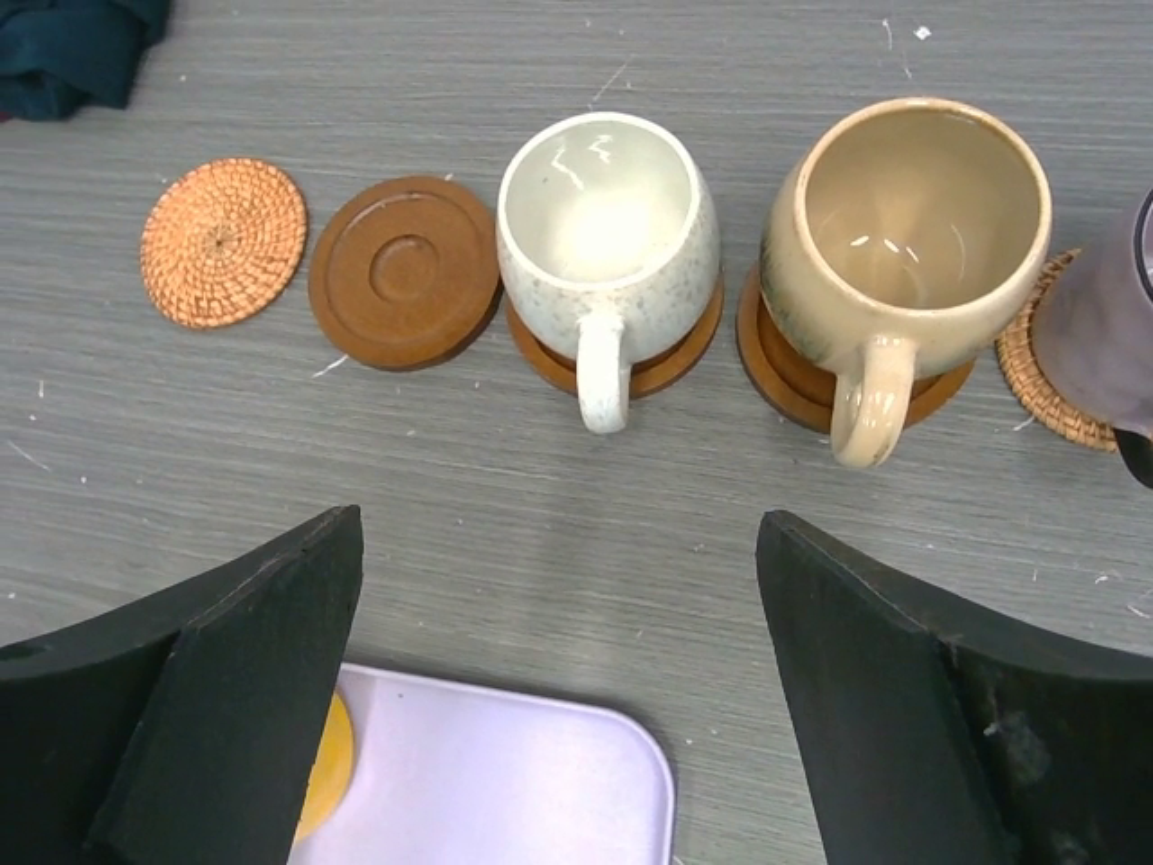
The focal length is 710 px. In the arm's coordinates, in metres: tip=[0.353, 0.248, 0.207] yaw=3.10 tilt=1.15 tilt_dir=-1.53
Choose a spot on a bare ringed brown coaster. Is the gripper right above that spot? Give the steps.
Bare ringed brown coaster: pixel (406, 274)
Spot straight below the gripper: (637, 585)
Gap right in the image ≈ -0.119 m
Gap up in the image ≈ 0.164 m
Image right, in the arm's axes = (cos(yaw), sin(yaw)) = (cos(3.10), sin(3.10)) = (-0.999, 0.042)
Image up, in the arm's axes = (-sin(yaw), cos(yaw)) = (-0.042, -0.999)
Move = gap right · image right + gap up · image up = -0.119 · (-0.999, 0.042) + 0.164 · (-0.042, -0.999) = (0.112, -0.169) m
Goal = tip + move = (0.353, 0.248) + (0.112, -0.169) = (0.465, 0.079) m
Length of the move = √(0.112² + (-0.169)²) = 0.203 m
Lined up (within 0.02 m)? 0.203 ≥ 0.02, so no
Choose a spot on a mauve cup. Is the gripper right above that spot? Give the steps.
Mauve cup: pixel (1094, 316)
Spot straight below the gripper: (637, 585)
Gap right in the image ≈ 0.176 m
Gap up in the image ≈ 0.089 m
Image right, in the arm's axes = (cos(yaw), sin(yaw)) = (cos(3.10), sin(3.10)) = (-0.999, 0.042)
Image up, in the arm's axes = (-sin(yaw), cos(yaw)) = (-0.042, -0.999)
Move = gap right · image right + gap up · image up = 0.176 · (-0.999, 0.042) + 0.089 · (-0.042, -0.999) = (-0.180, -0.082) m
Goal = tip + move = (0.353, 0.248) + (-0.180, -0.082) = (0.173, 0.166) m
Length of the move = √((-0.180)² + (-0.082)²) = 0.198 m
Lined up (within 0.02 m)? 0.198 ≥ 0.02, so no
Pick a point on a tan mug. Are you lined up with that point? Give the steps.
Tan mug: pixel (907, 238)
Spot straight below the gripper: (637, 585)
Gap right in the image ≈ 0.120 m
Gap up in the image ≈ 0.134 m
Image right, in the arm's axes = (cos(yaw), sin(yaw)) = (cos(3.10), sin(3.10)) = (-0.999, 0.042)
Image up, in the arm's axes = (-sin(yaw), cos(yaw)) = (-0.042, -0.999)
Move = gap right · image right + gap up · image up = 0.120 · (-0.999, 0.042) + 0.134 · (-0.042, -0.999) = (-0.126, -0.129) m
Goal = tip + move = (0.353, 0.248) + (-0.126, -0.129) = (0.227, 0.119) m
Length of the move = √((-0.126)² + (-0.129)²) = 0.180 m
Lined up (within 0.02 m)? 0.180 ≥ 0.02, so no
